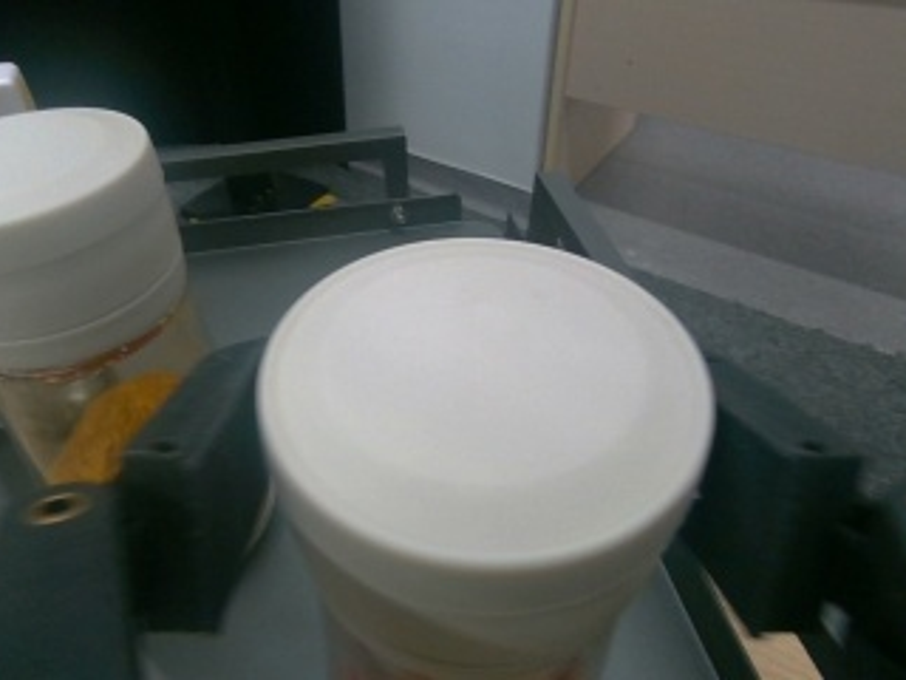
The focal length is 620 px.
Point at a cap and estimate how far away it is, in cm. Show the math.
Location: (485, 383)
Endpoints: (261, 425), (712, 425)
Size in pixels = 712 - 261 = 451 px
Actual size: about 5.7 cm
Depth = focal length * actual size / size in pixels = 620 * 5.7 / 451 = 7.8 cm
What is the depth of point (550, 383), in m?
0.08
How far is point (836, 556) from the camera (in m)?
0.07
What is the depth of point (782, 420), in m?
0.08
